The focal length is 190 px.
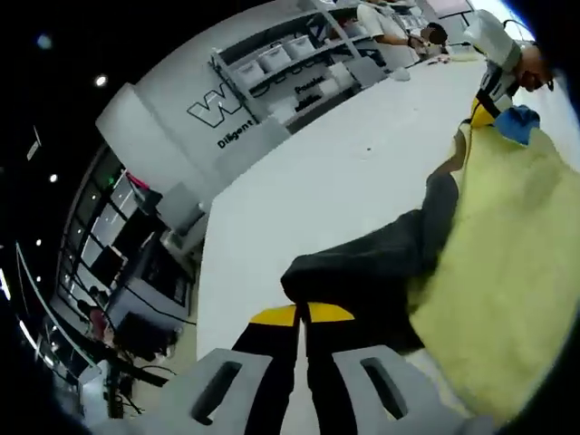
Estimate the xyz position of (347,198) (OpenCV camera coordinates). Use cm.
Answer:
(8.7, -3.2, 30.6)

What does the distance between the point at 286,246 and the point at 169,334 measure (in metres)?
2.126

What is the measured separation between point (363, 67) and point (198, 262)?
308.1cm

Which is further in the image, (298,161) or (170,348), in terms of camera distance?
(170,348)

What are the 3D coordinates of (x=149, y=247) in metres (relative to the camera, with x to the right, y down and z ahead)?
(-1.458, 0.307, 1.525)

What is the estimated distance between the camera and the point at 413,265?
0.135 metres

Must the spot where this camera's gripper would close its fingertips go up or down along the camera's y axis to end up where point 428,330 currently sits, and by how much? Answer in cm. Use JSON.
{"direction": "down", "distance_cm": 4.4}

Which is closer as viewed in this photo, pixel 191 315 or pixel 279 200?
pixel 279 200

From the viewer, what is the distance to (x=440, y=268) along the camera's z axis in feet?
0.448

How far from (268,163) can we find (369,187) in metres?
0.535

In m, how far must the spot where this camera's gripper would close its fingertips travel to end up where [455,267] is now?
0.153

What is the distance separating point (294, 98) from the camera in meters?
2.027

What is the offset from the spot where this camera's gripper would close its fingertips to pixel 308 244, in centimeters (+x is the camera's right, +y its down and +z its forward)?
(2.4, -1.1, 15.9)

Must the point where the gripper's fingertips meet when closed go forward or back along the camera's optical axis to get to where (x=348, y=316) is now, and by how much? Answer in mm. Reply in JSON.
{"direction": "back", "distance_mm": 40}

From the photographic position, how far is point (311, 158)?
20.80 inches

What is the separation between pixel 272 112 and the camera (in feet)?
6.396

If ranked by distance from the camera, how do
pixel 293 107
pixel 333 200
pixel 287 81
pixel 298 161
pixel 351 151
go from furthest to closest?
1. pixel 287 81
2. pixel 293 107
3. pixel 298 161
4. pixel 351 151
5. pixel 333 200

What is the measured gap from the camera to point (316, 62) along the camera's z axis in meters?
2.187

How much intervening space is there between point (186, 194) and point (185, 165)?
407 millimetres

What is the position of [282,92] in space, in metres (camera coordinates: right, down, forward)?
(-0.164, -1.707, 2.237)

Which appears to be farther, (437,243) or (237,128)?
(237,128)

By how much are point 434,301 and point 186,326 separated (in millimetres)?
2132

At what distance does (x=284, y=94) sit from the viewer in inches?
88.80

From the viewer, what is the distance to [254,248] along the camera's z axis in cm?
35.9

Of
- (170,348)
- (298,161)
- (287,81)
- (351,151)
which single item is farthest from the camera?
(287,81)

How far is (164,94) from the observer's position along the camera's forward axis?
1.698 meters

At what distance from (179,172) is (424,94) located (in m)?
2.349
